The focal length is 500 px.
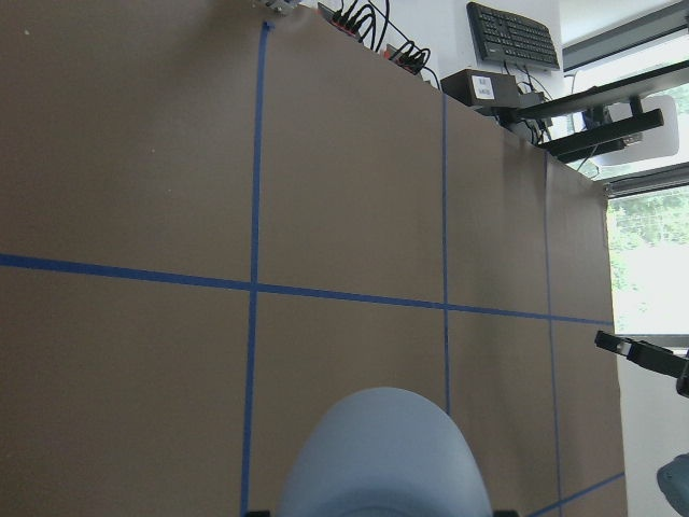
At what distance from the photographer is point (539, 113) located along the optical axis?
1178 millimetres

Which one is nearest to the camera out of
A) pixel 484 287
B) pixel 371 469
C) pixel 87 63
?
pixel 371 469

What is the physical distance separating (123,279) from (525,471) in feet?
2.86

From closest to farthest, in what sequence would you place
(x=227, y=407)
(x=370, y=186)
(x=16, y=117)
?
(x=16, y=117) < (x=227, y=407) < (x=370, y=186)

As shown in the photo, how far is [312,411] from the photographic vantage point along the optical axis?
0.65m

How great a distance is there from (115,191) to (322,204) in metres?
0.28

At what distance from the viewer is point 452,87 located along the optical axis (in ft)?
3.56

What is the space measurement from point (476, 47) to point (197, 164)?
36.43 inches

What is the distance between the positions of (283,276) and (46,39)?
351mm

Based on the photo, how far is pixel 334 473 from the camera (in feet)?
0.45

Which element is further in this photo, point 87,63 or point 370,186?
point 370,186

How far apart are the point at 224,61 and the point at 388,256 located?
362 mm

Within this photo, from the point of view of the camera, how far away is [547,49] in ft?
4.88

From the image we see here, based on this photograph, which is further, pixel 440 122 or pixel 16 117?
pixel 440 122

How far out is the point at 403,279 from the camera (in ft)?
2.62

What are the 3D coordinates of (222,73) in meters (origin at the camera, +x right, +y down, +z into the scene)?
(-0.147, -0.226, 0.603)

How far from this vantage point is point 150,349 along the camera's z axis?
1.686 feet

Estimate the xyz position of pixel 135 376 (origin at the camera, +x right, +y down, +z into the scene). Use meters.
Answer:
(-0.210, 0.116, 0.502)

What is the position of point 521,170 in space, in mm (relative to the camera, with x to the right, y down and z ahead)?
(394, -200, 1113)

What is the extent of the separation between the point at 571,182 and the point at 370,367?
867mm

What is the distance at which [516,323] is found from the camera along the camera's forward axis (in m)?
1.03

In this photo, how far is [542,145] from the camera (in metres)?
1.23

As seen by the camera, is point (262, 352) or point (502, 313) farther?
point (502, 313)
